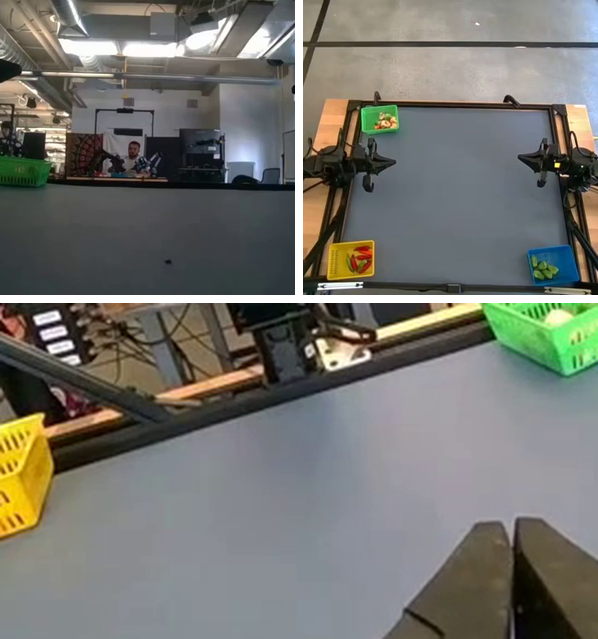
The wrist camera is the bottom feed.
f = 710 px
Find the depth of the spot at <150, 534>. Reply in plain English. The depth at the spot at <150, 534> is 58.4 centimeters.
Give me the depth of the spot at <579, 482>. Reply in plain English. Measured from the camera, the spot at <579, 482> is 44.0 centimeters away.
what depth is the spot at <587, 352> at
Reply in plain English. The camera is separated from the spot at <587, 352> by 59.1 centimeters.
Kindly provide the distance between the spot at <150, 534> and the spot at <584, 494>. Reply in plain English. The 3D distance between the spot at <150, 534> and the spot at <584, 494> comes to 33.0 centimeters.
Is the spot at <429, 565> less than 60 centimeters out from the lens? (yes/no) Yes.
